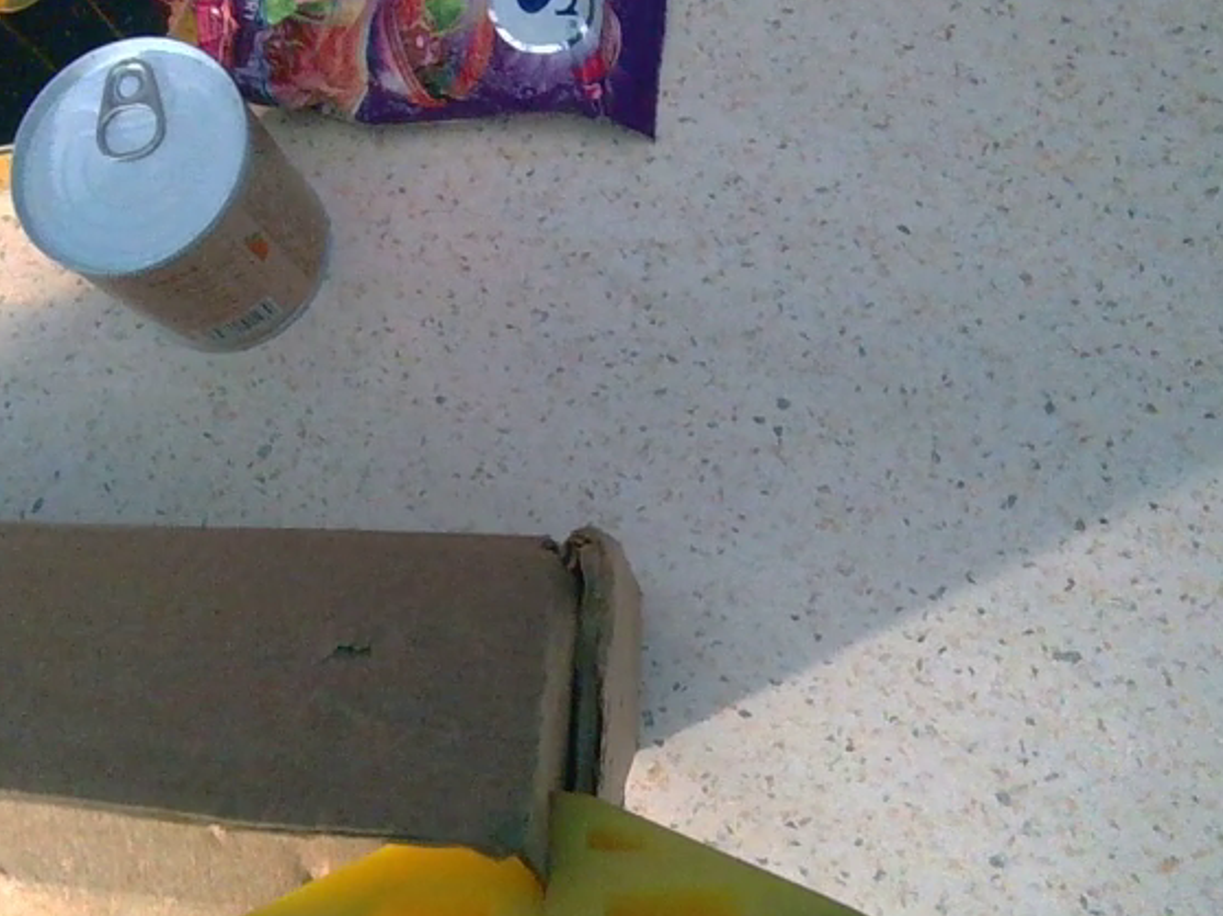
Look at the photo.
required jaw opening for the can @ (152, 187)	0.07 m.
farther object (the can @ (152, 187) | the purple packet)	The purple packet.
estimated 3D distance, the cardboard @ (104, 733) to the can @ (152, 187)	0.20 m.
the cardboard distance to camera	0.10 m.
